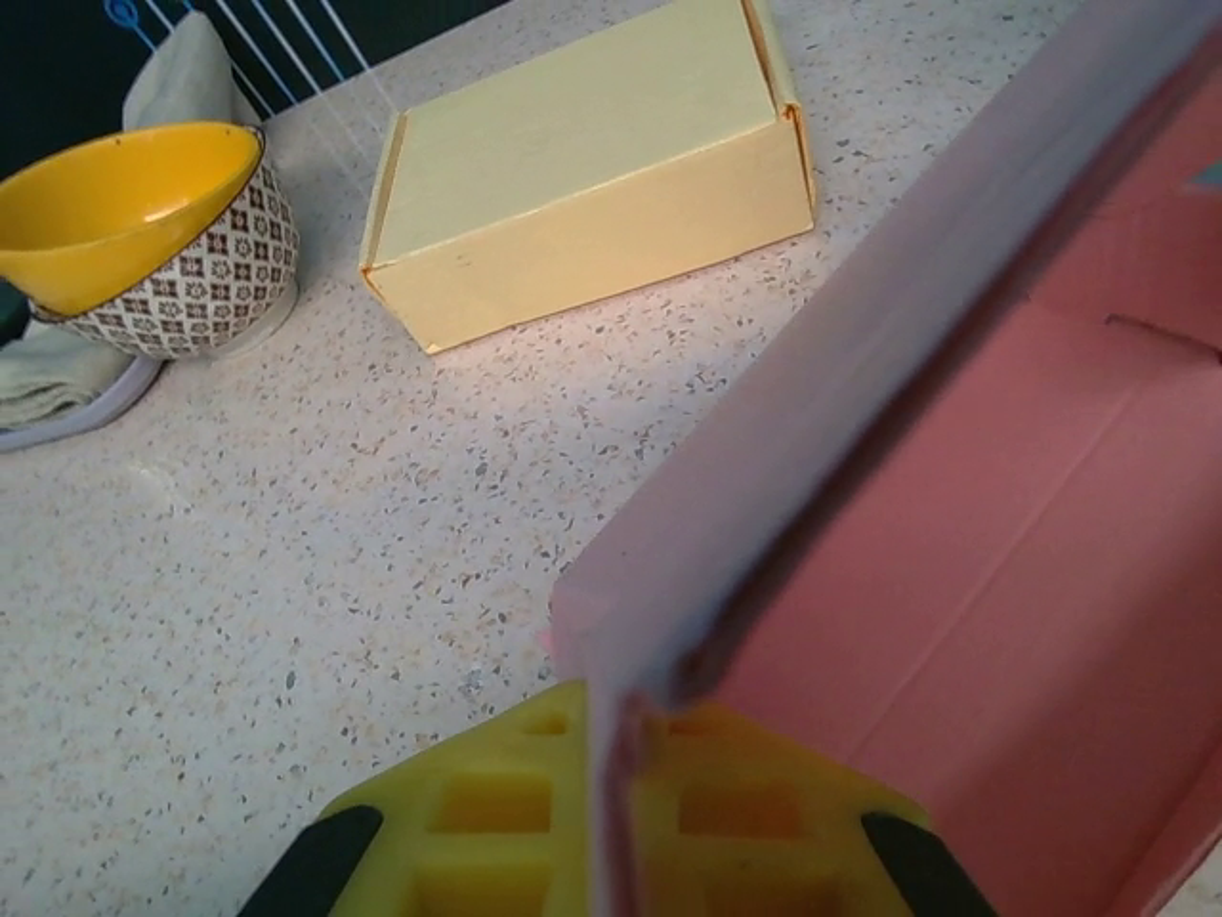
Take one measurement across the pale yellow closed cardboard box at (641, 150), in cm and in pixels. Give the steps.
Real size: about 14.9 cm
Edges: (365, 242), (795, 99)
Apparent size = sqrt((795 - 365)^2 + (242 - 99)^2) = 453 px
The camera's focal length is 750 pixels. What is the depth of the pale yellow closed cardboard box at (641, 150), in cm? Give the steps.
Distance = focal length * real size / apparent size = 750 * 14.9 / 453 = 24.7 cm
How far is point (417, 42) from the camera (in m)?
0.461
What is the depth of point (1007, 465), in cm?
17.6
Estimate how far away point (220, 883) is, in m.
0.193
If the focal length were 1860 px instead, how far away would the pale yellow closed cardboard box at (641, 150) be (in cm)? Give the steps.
Distance = focal length * real size / apparent size = 1860 * 14.9 / 453 = 61.2 cm
